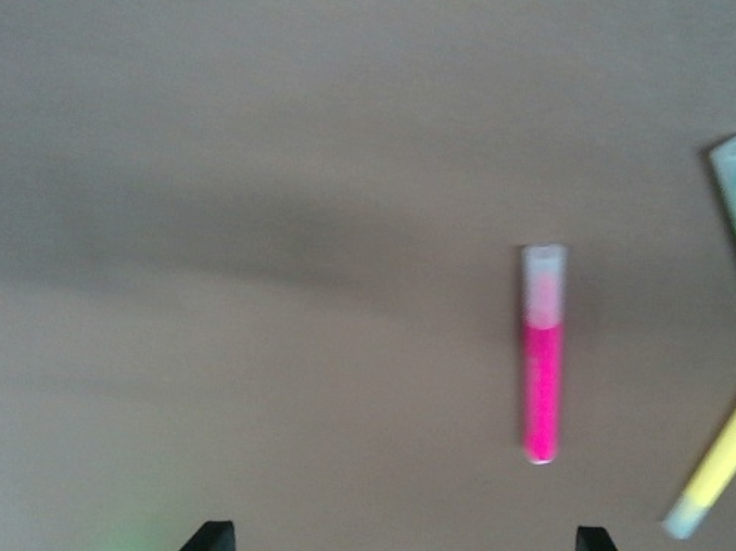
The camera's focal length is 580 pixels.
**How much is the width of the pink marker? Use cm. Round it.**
2 cm

